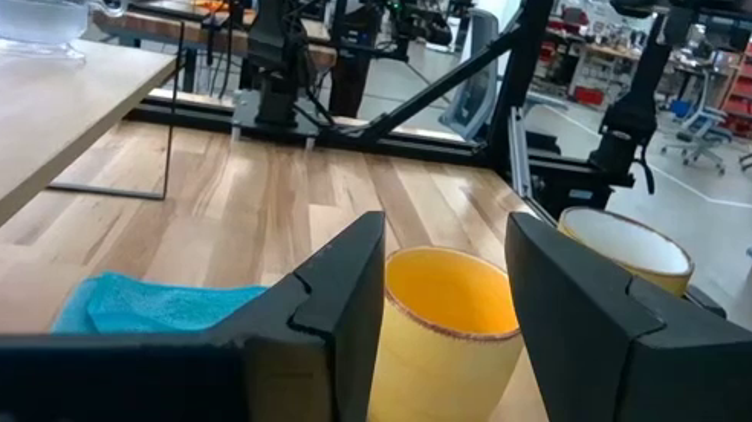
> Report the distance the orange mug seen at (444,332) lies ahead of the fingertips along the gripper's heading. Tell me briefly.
About 0.099 m.
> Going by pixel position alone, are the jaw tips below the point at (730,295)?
No.
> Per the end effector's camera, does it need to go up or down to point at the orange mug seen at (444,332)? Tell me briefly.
Looks like down.
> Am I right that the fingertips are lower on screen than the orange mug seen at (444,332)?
No.
